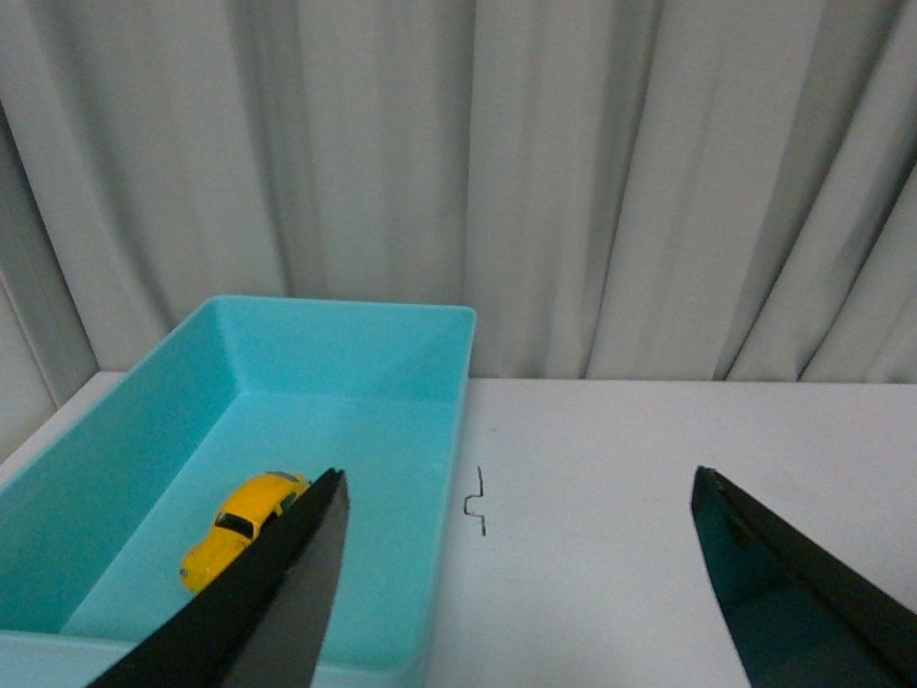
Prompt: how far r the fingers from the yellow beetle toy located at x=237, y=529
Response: I estimate 317 mm.

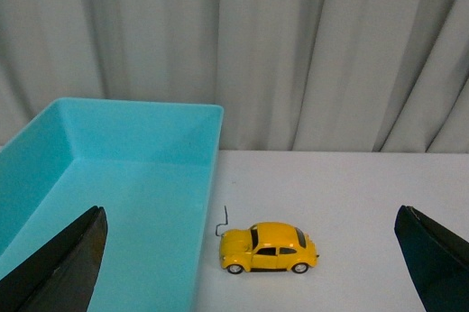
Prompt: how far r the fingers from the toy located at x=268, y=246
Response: I estimate 289 mm.

